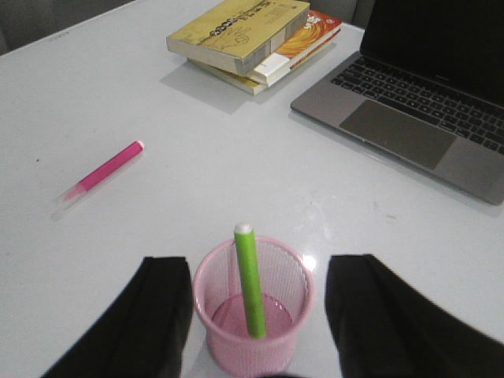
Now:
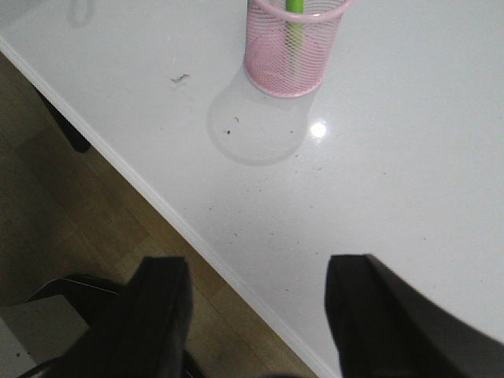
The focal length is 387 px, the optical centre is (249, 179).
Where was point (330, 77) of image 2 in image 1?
[301, 350]
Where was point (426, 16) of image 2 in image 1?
[389, 259]
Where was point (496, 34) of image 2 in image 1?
[464, 272]
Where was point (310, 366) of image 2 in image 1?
out of view
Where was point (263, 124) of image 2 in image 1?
out of view
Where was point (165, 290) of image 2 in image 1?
on the gripper
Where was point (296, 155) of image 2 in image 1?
out of view
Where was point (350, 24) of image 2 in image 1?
[314, 277]
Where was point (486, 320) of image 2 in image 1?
out of view
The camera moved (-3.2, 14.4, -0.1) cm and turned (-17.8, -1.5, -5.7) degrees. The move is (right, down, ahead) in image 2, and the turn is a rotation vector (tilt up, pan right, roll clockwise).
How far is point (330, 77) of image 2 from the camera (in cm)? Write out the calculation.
Same point in image 1: (301, 350)
Lens distortion: small
With the camera's turn undone = (301, 350) rotated by (17.8, 1.5, 5.7) degrees = (297, 225)
Shift in y = 225 - 77 = 148 px
Pixels from centre = 225 - 179 = 46 px
Depth = (focal length * move down - pixels from centre * move ahead) / shift = (387 * 14.4 - 46 * (-0.1)) / 148 = (5572.8 - (-4.6)) / 148 = 5577.4 / 148 = 37.7 cm
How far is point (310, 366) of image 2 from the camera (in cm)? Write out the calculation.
Same point in image 1: out of view, so can't triangulate
Depth by eye ≈ 28.0 cm
